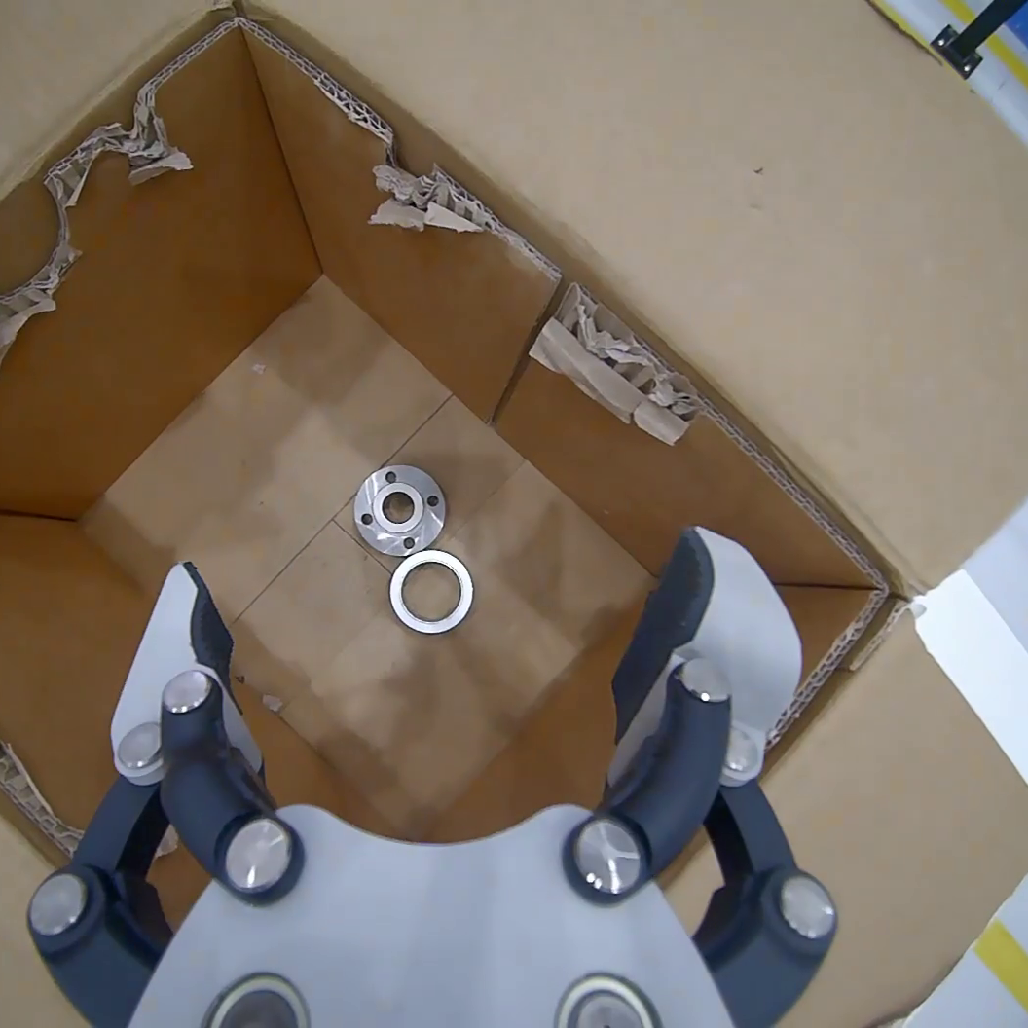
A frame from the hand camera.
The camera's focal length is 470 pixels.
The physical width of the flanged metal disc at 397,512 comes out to 0.057 meters.
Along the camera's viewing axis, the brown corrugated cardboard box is 0.133 meters out.
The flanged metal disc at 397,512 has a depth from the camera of 0.300 meters.
